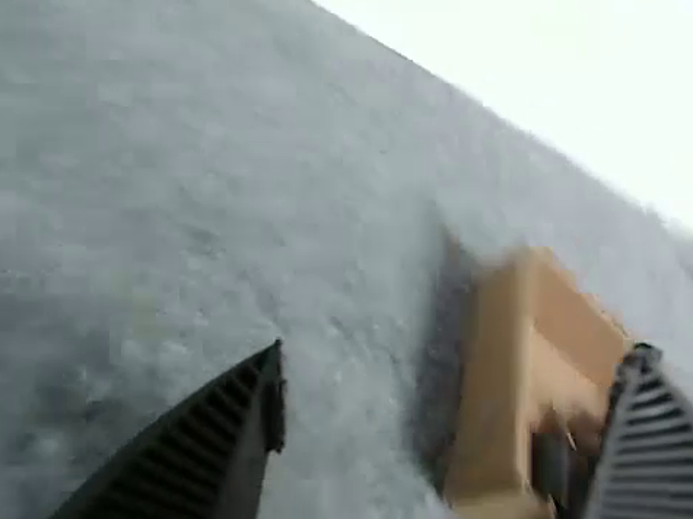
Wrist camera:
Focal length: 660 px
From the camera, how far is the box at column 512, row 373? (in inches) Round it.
About 12 in.
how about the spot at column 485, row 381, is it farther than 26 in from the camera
no
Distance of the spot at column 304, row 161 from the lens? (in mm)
Roughly 339 mm from the viewpoint.
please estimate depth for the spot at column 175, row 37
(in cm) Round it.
Roughly 32 cm from the viewpoint.
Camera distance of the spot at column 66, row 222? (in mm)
Roughly 229 mm from the viewpoint.
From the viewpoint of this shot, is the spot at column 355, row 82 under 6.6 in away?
no
